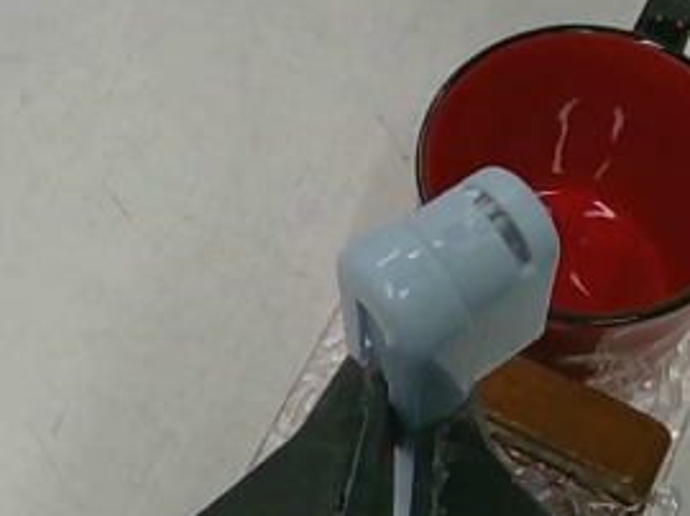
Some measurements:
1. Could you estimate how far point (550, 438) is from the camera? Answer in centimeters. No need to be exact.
23
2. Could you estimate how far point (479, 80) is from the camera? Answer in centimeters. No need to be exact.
27
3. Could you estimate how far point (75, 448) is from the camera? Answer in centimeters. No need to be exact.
32
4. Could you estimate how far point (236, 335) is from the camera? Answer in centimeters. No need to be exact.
34
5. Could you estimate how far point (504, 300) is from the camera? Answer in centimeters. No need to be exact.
10
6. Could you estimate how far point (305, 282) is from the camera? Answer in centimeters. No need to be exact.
34
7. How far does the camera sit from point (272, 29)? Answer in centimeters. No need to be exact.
39
